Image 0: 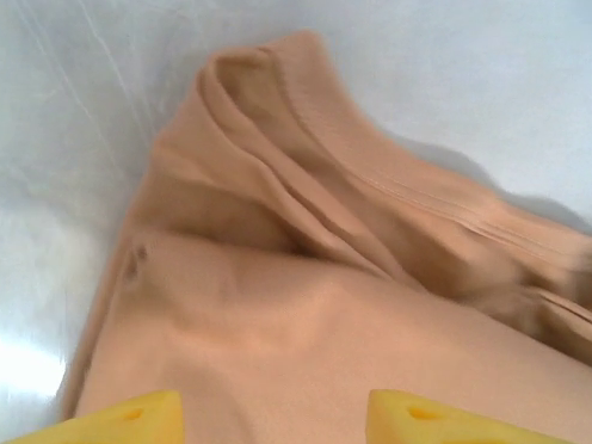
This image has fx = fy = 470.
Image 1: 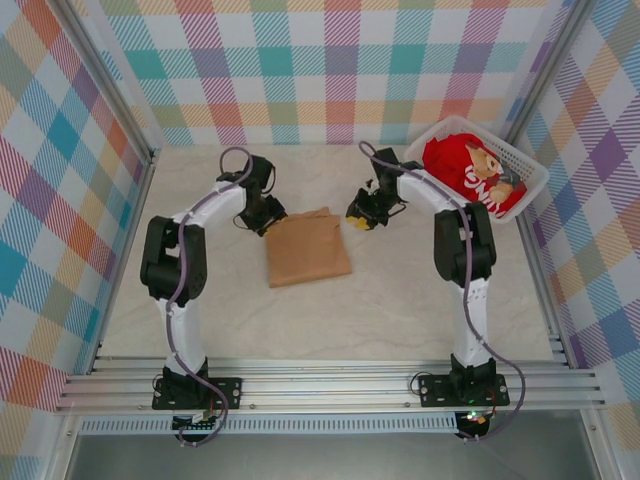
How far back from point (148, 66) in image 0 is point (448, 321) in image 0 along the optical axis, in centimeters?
About 3.4 centimeters.

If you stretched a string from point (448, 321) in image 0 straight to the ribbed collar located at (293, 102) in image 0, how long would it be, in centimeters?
My estimate is 7.8 centimeters.

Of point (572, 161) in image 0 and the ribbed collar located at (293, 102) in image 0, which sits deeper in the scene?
Point (572, 161) in image 0 lies farther out.

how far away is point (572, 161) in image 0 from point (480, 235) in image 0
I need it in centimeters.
Straight line: 4.5 centimeters.

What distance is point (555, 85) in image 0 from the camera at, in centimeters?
Approximately 14.9 centimeters.

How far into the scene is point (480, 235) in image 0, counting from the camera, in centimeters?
Around 15.0 centimeters.

